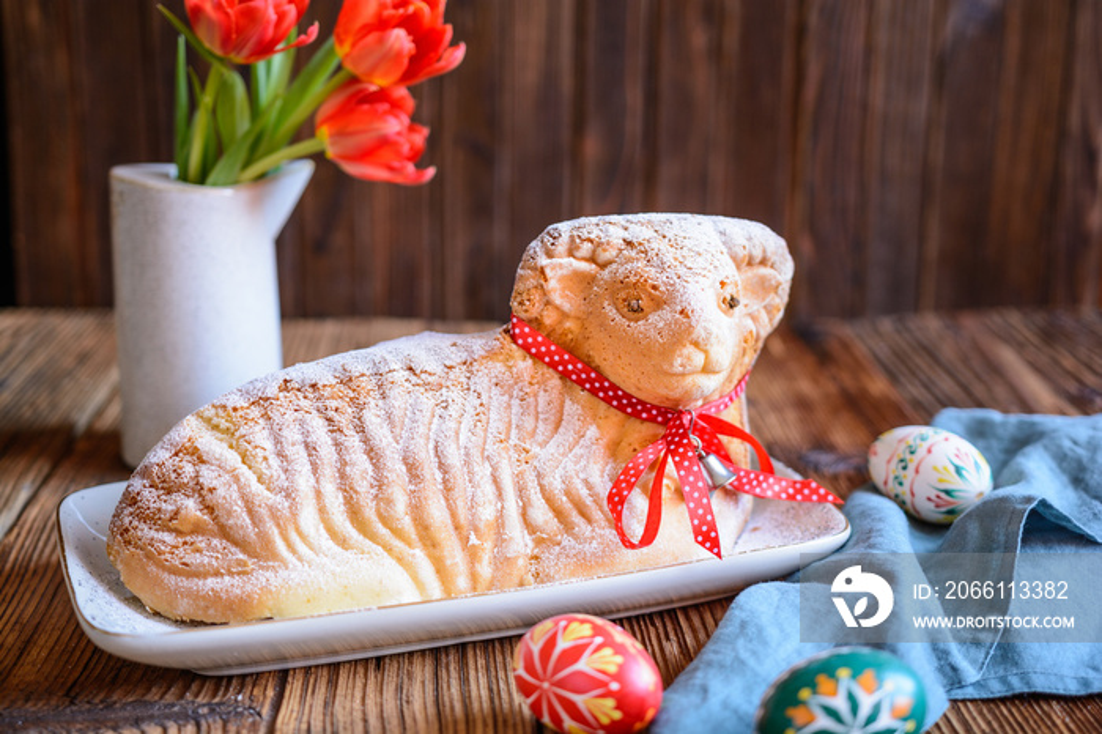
Width of the red tulip located at column 373, row 133 please. [centimeters]
=> 4.9 centimeters
The white ceramic pitcher: how long, in centimeters?
=> 14.2 centimeters
How much is the width of the decorated easter egg located at column 929, row 471, in centimeters?
=> 4.2 centimeters
Work out how long the lamb-shaped cake is. [centimeters]
=> 29.2 centimeters
Measure how far the lamb-shaped cake located at column 462, row 441 and the white ceramic pitcher located at column 192, row 290 are from each other. [centimeters]
=> 21.5 centimeters
If you measured the white rectangular platter with a tape, what would you get along its longest side, in centimeters?
=> 30.7 centimeters
